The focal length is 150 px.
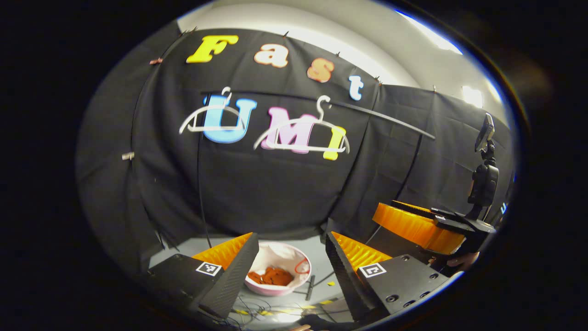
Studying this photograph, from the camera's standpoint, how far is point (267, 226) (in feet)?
3.944

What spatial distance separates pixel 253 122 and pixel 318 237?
4.649 feet

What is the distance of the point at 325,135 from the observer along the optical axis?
102.8cm

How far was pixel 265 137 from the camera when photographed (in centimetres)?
89.5

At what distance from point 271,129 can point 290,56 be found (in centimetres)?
61.2

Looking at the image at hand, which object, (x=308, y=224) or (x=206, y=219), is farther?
(x=308, y=224)

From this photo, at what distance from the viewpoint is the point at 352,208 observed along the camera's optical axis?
126.6 cm

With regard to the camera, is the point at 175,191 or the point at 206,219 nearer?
the point at 175,191

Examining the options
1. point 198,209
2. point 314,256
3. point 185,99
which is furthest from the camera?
point 314,256

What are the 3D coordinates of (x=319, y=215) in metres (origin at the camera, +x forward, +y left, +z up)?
(1.378, -0.255, -0.543)

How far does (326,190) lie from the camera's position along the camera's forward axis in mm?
1250

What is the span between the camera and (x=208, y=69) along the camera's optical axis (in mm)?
579

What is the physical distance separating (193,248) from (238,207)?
694mm

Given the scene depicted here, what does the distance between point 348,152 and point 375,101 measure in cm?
53.6

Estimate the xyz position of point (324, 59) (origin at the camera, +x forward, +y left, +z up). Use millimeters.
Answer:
(784, -221, 896)

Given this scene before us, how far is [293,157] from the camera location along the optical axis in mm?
1019

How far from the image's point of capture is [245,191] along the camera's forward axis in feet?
3.260
